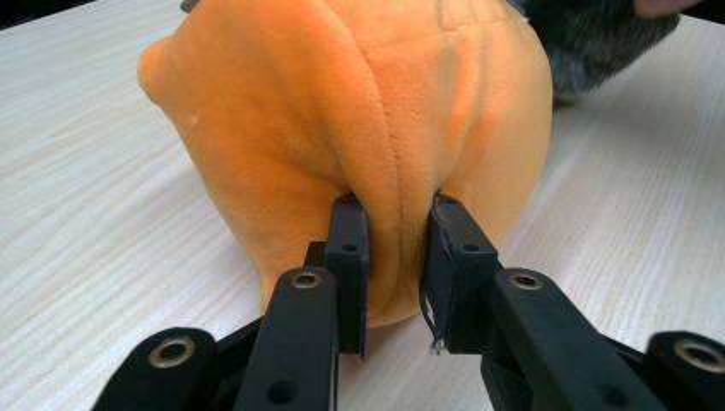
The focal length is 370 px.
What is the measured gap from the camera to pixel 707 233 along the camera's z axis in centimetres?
17.3

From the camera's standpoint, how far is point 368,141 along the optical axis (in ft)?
0.278

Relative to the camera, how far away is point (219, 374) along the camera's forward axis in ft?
0.199

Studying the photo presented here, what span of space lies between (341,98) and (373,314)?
62 mm

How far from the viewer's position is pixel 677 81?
0.836ft

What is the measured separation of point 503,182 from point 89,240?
18.0 cm

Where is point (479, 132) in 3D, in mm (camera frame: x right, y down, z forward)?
(31, -19, 99)

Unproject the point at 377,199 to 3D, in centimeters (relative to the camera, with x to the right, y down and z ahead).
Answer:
(0.3, -0.2, 8.9)

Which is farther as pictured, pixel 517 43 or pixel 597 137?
pixel 597 137

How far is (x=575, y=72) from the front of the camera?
0.201 meters

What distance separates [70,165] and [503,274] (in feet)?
0.755

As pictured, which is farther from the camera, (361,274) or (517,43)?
(517,43)

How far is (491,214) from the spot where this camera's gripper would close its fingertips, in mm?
36

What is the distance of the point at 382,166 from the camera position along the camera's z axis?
87 mm

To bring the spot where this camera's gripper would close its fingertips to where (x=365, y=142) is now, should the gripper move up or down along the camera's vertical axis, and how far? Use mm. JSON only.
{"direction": "up", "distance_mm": 22}

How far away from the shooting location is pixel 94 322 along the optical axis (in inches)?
5.70

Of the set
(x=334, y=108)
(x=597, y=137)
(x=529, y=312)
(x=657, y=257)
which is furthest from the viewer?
(x=597, y=137)

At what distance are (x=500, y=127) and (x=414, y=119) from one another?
2.9 cm

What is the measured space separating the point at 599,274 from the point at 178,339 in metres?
0.165

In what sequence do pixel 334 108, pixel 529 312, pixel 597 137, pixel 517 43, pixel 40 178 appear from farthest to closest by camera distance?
pixel 597 137, pixel 40 178, pixel 517 43, pixel 334 108, pixel 529 312

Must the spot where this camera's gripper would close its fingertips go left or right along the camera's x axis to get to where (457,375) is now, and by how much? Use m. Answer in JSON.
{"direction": "right", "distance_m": 0.024}

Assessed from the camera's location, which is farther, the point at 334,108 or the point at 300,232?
the point at 300,232

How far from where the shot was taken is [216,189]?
10.9 centimetres

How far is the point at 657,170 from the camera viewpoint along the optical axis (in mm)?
200

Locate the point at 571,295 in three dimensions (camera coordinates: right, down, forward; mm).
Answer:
(86, 37, 153)

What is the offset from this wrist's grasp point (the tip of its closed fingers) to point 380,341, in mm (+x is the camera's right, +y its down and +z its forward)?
(-3, 44, 27)

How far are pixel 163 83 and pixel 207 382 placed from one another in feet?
0.277
